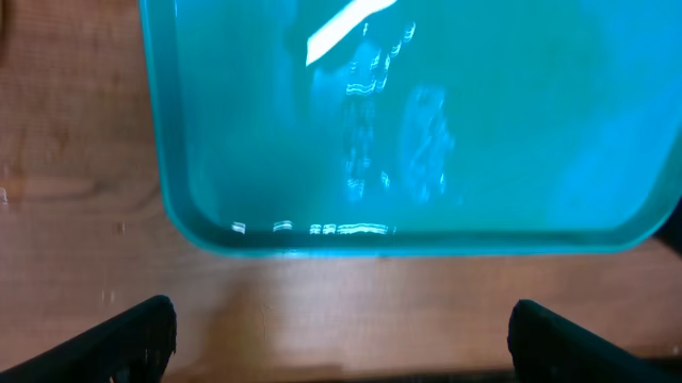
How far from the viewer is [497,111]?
0.827 ft

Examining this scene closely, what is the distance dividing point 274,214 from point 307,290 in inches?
3.04

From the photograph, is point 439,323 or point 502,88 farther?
point 439,323

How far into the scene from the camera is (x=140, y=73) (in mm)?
210

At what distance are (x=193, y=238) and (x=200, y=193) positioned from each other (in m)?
0.032

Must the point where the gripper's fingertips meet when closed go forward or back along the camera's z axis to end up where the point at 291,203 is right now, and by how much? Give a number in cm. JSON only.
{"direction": "forward", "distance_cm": 16.2}

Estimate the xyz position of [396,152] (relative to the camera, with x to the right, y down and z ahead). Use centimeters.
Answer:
(3.9, -2.9, 25.3)

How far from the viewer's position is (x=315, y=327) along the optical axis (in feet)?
1.006

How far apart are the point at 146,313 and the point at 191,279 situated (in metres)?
0.205

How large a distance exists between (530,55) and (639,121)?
0.386 ft

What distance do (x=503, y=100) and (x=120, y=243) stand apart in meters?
0.296

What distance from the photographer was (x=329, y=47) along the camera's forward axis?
21.9cm

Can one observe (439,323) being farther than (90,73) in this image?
Yes

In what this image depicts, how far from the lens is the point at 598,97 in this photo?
0.259 meters

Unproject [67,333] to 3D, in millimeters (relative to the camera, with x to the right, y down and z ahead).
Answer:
(-218, 112, 271)

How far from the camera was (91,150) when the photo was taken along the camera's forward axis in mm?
222

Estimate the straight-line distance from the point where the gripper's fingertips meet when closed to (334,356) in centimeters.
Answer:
25.9

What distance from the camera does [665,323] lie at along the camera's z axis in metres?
0.378

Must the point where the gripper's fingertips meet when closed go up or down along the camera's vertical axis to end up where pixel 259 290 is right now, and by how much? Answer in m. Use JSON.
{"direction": "down", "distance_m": 0.047}

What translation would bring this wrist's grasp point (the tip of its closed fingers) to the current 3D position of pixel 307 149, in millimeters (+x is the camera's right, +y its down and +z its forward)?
(-24, -64, 147)

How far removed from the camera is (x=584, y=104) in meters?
0.260

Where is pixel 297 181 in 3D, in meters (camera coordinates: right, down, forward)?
(-0.033, -0.008, 0.251)

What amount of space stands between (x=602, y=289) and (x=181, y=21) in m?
0.431

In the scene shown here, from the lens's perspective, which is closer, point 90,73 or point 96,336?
point 96,336

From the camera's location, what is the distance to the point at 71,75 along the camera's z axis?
20.4 cm

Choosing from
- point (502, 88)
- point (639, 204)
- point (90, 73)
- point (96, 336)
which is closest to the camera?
point (96, 336)

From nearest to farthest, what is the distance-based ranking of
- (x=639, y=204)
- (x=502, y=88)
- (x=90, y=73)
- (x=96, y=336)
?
(x=96, y=336)
(x=90, y=73)
(x=502, y=88)
(x=639, y=204)
